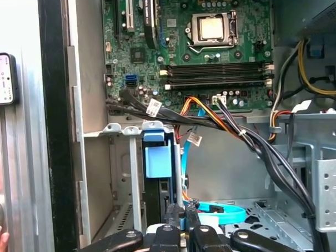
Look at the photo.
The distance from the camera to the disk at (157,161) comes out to eighteen centimetres.
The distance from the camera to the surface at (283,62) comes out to thirty-three centimetres.
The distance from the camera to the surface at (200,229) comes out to eleven centimetres.
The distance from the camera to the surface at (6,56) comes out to thirty-three centimetres.
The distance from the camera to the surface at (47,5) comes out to sixteen centimetres.
